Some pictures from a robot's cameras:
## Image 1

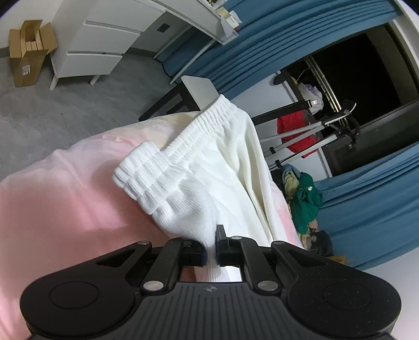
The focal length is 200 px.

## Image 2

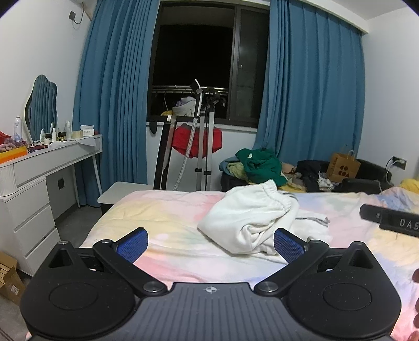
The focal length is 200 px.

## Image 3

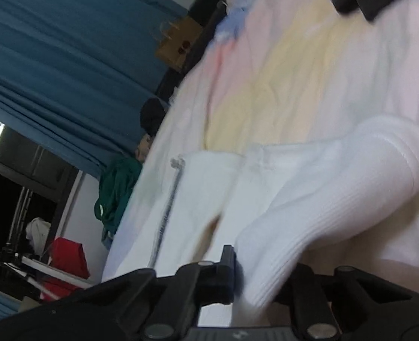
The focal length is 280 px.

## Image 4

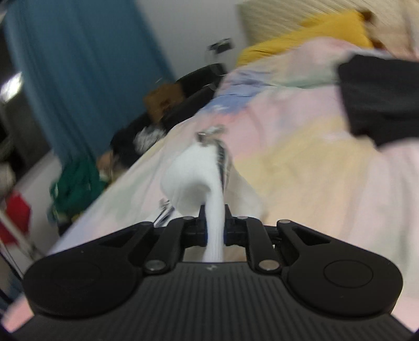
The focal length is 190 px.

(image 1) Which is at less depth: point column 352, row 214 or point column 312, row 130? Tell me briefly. Looks like point column 312, row 130.
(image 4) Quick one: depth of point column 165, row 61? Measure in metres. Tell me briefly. Somewhere near 1.89 meters.
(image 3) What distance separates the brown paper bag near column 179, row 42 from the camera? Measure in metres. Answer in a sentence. It's roughly 1.74 meters from the lens.
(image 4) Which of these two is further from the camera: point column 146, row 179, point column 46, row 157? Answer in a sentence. Point column 46, row 157 is further.
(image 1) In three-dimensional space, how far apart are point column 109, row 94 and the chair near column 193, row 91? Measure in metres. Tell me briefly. About 0.58 meters, straight-line.
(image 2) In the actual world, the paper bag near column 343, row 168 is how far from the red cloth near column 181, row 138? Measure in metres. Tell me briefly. 1.70 meters or so.
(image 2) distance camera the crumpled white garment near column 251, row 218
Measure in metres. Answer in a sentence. I'd estimate 0.41 meters.
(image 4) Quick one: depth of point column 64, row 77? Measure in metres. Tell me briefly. 1.16 meters, roughly.
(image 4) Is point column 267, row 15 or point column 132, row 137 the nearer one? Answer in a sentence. That's point column 267, row 15.
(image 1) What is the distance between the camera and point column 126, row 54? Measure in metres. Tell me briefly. Depth: 1.34 meters.
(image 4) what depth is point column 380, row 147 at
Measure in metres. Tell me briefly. Close to 0.25 meters.
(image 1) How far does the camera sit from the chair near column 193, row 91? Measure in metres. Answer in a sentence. Its depth is about 1.04 meters.
